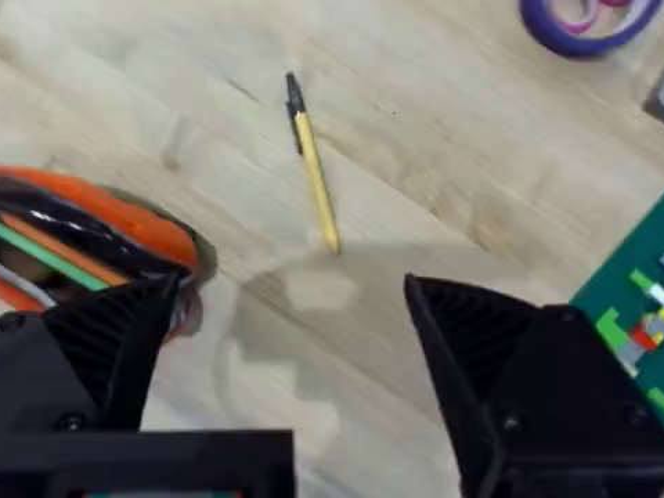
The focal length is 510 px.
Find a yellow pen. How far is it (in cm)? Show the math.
Pixel: (306, 147)
Endpoints: (288, 74), (333, 252)
Apparent size = sqrt((333 - 288)^2 + (252 - 74)^2) = 184 px
Real size ≈ 14.8 cm
Distance from the camera = focal length * real size / apparent size = 510 * 14.8 / 184 = 41.0 cm
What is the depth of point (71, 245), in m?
0.380
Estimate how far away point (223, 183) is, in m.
0.416
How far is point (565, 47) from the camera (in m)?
0.390
